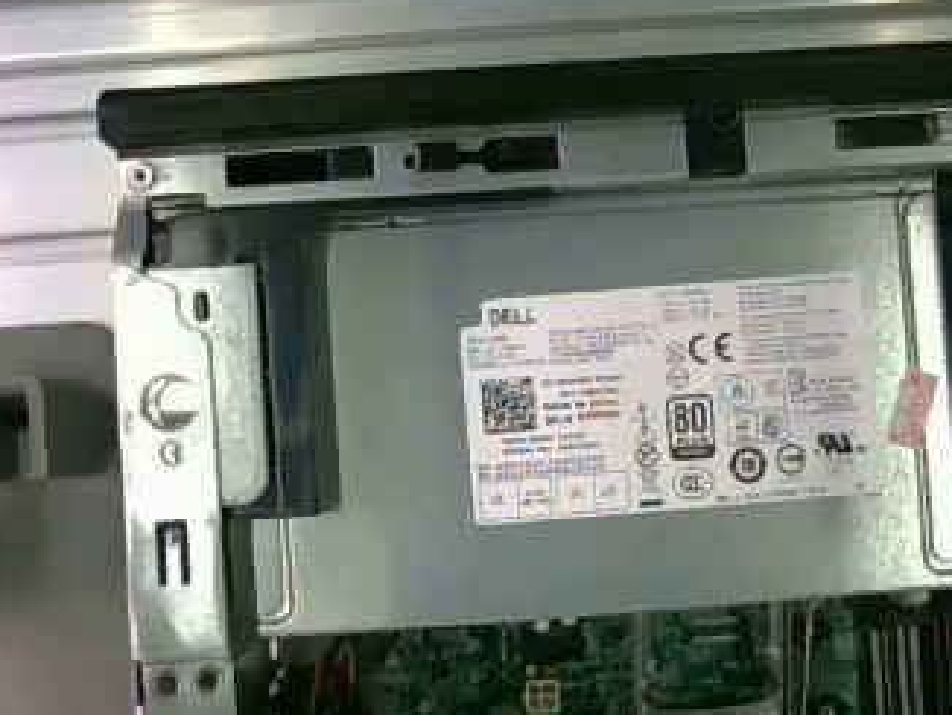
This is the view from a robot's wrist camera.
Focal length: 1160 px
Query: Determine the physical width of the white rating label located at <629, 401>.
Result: That'd be about 4.2 centimeters.
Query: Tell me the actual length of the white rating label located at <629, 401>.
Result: Somewhere around 7.6 centimeters.
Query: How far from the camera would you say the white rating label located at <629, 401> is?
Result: About 22.0 centimeters.
